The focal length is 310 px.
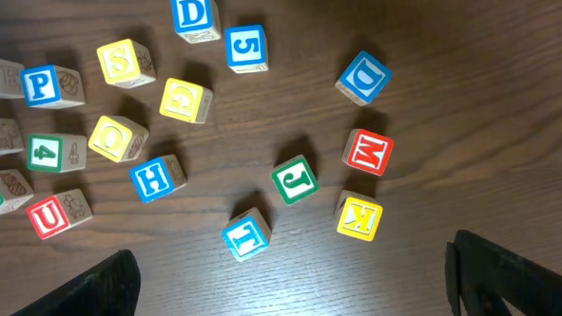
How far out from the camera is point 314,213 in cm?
27.8

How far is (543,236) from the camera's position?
0.268m

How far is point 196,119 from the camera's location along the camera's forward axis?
0.817ft

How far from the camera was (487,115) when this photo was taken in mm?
262

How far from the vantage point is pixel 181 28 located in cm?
24.1

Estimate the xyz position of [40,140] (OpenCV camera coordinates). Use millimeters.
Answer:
(-200, -14, 256)

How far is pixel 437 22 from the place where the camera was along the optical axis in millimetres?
258

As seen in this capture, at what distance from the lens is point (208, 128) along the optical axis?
0.277m

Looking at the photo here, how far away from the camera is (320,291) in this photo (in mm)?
284

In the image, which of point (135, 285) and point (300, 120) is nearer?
point (135, 285)

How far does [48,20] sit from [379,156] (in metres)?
0.315

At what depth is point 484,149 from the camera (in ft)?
0.868

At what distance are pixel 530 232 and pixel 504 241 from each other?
0.023 metres

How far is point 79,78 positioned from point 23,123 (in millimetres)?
71

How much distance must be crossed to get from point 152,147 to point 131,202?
5.6 cm

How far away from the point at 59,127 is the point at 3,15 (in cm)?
11.1

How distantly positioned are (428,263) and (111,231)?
29.4 cm

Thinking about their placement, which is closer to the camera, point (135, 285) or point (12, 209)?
point (135, 285)

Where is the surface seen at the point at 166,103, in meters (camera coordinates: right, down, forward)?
(-0.091, -0.043, 0.247)

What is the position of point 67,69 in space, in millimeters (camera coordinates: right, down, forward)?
(-185, -77, 266)

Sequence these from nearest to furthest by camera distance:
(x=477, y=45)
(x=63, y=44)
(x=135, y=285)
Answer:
(x=135, y=285), (x=477, y=45), (x=63, y=44)

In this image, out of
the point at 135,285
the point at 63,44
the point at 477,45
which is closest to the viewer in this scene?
the point at 135,285

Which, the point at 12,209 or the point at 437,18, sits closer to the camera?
the point at 437,18
